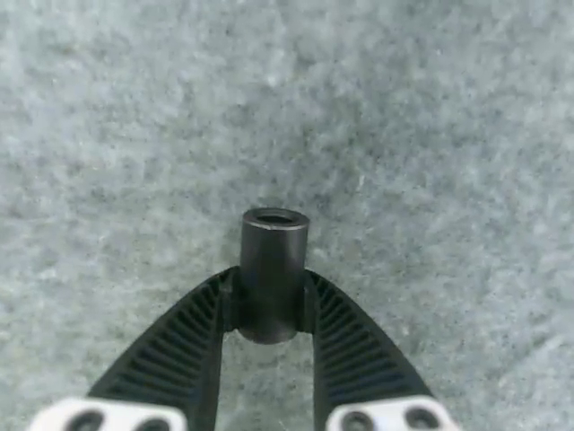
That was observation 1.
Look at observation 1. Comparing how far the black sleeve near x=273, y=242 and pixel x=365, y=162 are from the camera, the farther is pixel x=365, y=162.
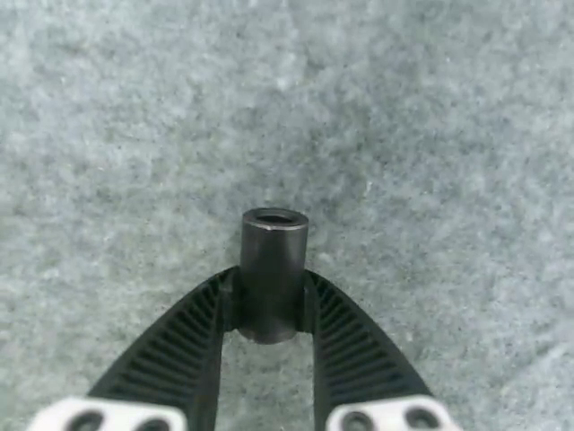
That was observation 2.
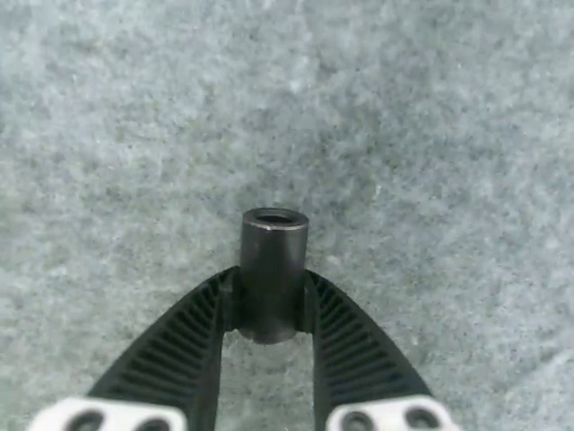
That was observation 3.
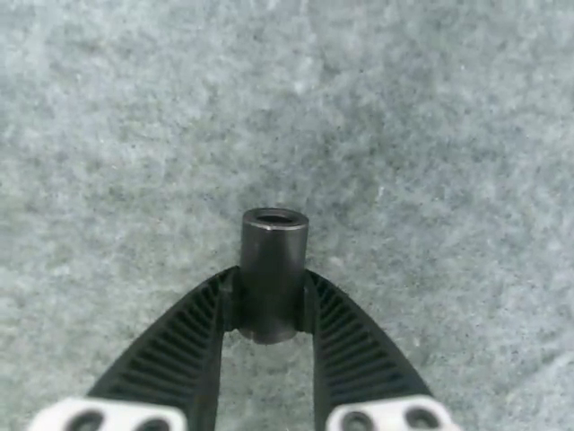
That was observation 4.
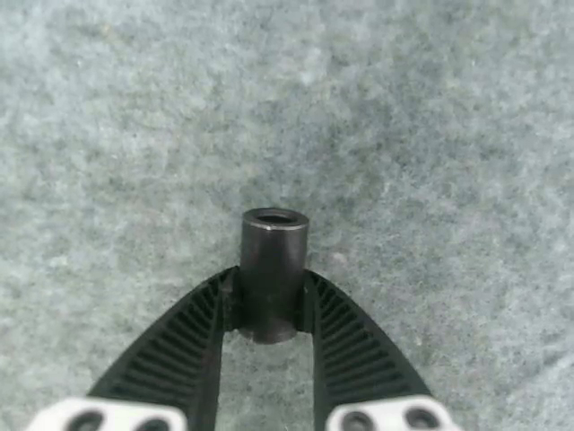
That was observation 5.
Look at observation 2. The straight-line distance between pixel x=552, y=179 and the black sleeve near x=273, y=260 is ninety-eight millimetres.
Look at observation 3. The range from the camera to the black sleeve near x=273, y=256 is one hundred eleven millimetres.
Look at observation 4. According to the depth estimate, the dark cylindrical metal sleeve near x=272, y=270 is one hundred twelve millimetres from the camera.
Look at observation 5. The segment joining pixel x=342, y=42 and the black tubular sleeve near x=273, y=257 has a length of sixty-eight millimetres.
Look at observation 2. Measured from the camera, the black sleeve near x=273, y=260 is one hundred eleven millimetres away.
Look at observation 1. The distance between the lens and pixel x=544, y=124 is one hundred thirty-two millimetres.
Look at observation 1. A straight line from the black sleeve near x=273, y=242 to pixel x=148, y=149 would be fifty-two millimetres long.
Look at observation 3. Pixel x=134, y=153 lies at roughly one hundred twenty-seven millimetres from the camera.
